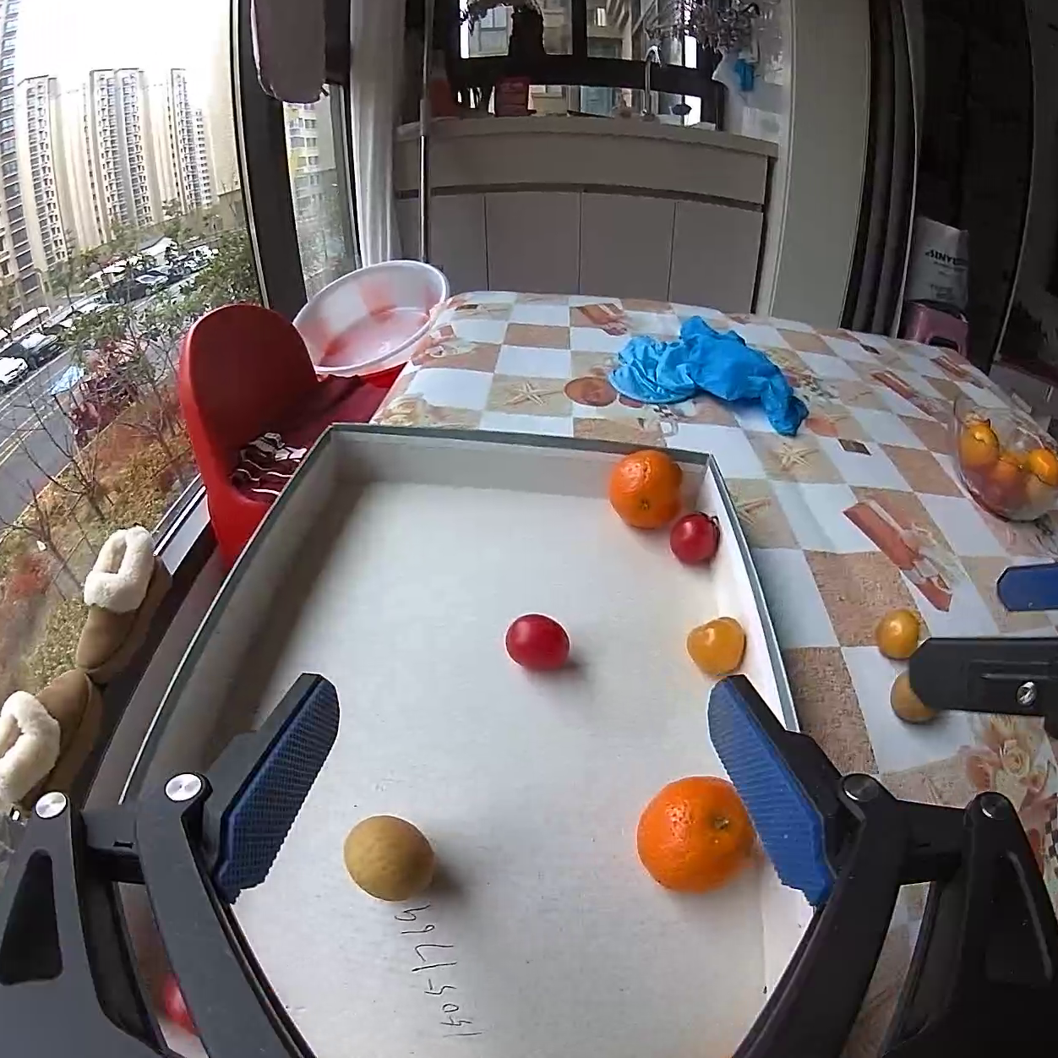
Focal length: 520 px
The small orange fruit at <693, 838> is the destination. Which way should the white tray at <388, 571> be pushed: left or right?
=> right
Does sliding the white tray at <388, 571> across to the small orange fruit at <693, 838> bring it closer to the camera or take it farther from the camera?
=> closer
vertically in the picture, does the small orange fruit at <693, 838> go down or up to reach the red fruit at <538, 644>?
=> up
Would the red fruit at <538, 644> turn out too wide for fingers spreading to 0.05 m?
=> No.
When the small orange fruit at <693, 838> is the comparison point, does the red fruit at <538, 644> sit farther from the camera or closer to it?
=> farther
